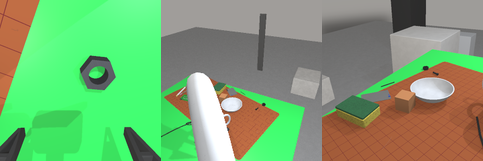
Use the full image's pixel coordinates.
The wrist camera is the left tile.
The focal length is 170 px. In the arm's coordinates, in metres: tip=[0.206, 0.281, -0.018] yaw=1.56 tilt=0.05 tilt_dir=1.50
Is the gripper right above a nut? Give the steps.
Nut: at (101, 80)
Spot straight below the gripper: (72, 95)
Error right in the picture ≈ 0.025 m
Error up in the picture ≈ 0.019 m
Picture right, in the arm's axes = (cos(yaw), sin(yaw)) = (cos(1.56), sin(1.56)) = (0.011, 1.000)
Picture up, in the arm's axes = (-sin(yaw), cos(yaw)) = (-1.000, 0.011)
Move = error right × picture right + error up × picture up = 0.025 × (0.011, 1.000) + 0.019 × (-1.000, 0.011) = (-0.019, 0.025) m
New position = tip + move = (0.206, 0.281) + (-0.019, 0.025) = (0.187, 0.306) m
Distance to move = √((-0.019)² + 0.025²) = 0.031 m
Lined up (within 0.02 m)? 0.031 ≥ 0.02, so no
